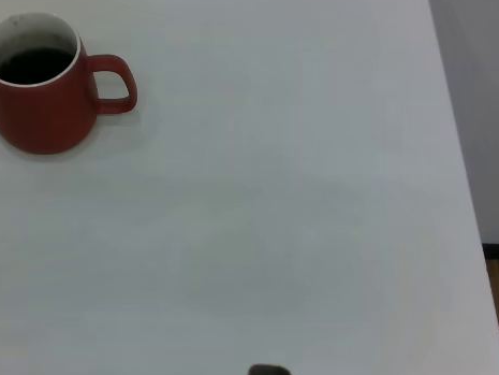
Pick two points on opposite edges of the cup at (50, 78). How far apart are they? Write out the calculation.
Physical span ≈ 11.5 cm
Endpoints: (10, 16), (86, 135)
Apparent span = sqrt((86 - 10)^2 + (135 - 16)^2) = 141 px
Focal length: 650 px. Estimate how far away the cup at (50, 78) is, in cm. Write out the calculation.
Depth = focal length * physical span / apparent span = 650 * 11.5 / 141 = 53.0 cm
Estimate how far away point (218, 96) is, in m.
0.610
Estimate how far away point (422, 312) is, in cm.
51.0
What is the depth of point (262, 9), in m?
0.666
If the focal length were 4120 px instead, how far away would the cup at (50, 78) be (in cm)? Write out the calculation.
Depth = focal length * physical span / apparent span = 4120 * 11.5 / 141 = 336.0 cm
